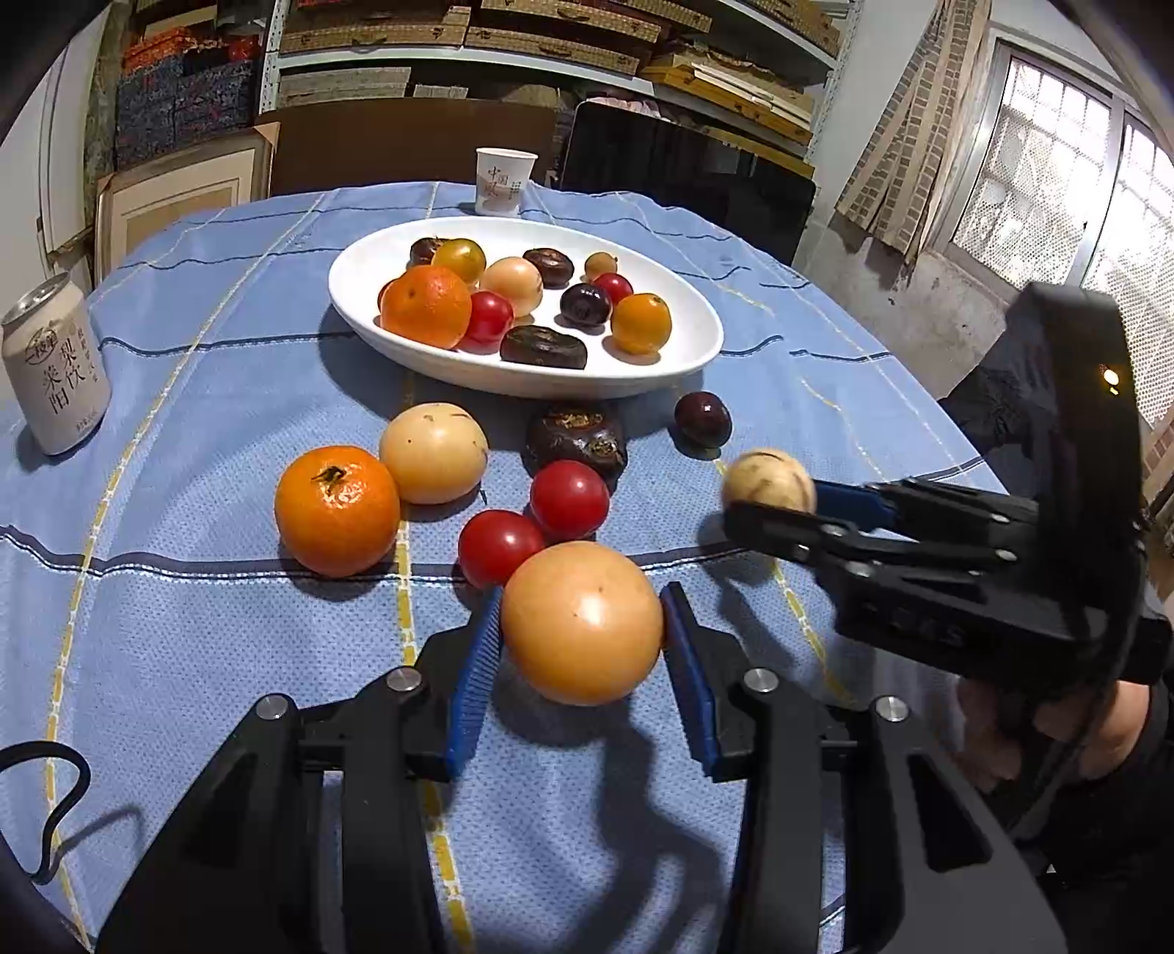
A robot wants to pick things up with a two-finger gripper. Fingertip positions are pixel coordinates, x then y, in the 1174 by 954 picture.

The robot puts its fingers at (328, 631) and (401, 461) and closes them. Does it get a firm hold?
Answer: No

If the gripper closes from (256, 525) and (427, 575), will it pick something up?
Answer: Yes

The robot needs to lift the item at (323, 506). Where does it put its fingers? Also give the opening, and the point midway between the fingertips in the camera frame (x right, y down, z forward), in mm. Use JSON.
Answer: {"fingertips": [[261, 511], [440, 552]], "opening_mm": 73, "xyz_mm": [-83, 16, 142]}

